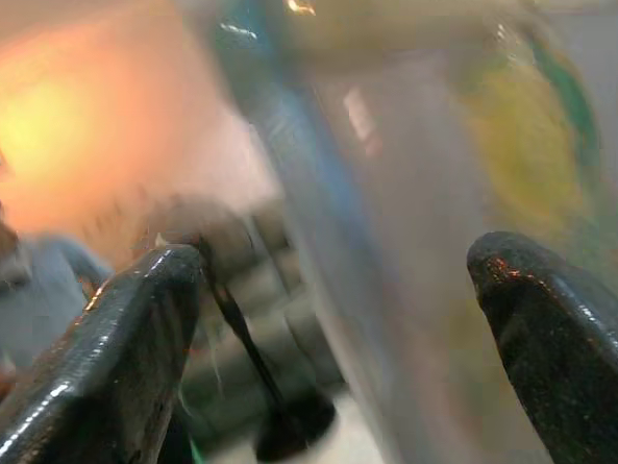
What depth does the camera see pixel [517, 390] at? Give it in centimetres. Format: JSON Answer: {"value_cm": 8.3}
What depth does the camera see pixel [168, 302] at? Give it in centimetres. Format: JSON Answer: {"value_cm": 8.0}
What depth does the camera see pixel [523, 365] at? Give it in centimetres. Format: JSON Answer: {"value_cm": 7.9}
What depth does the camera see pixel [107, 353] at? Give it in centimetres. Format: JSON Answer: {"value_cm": 6.1}
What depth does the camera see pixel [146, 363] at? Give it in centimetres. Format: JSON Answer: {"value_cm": 7.0}
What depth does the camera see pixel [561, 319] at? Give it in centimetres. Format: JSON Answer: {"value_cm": 6.6}
